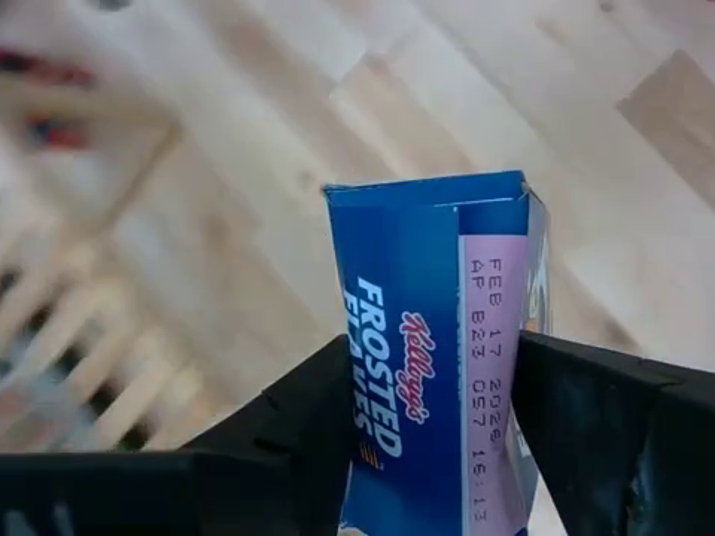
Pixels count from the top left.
Comparing how far the spot at pixel (379, 73) and the blue cereal box at (437, 298) are from the camera, the nearer is the blue cereal box at (437, 298).
The z-distance from the camera to the spot at pixel (563, 212) is 32.2 centimetres.
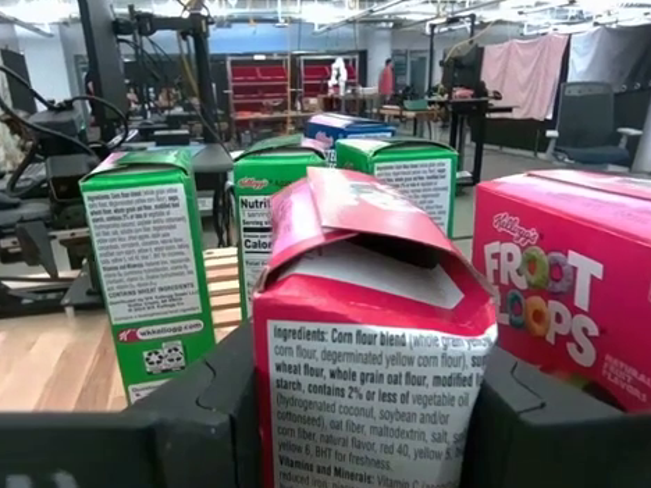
Comparing how far the spot at pixel (138, 185) and the red box at (367, 358) are from the camera, the nearer is the red box at (367, 358).
The z-distance from the camera to the spot at pixel (558, 266) is 11.2 centimetres.
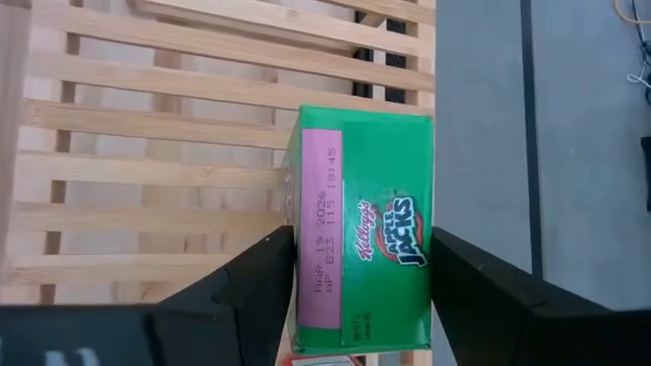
Comparing how far the spot at pixel (167, 189) and the green cereal box at (362, 229) are from the camera, the nearer is the green cereal box at (362, 229).
The z-distance from the camera to the spot at pixel (122, 39) is 18.0 centimetres.
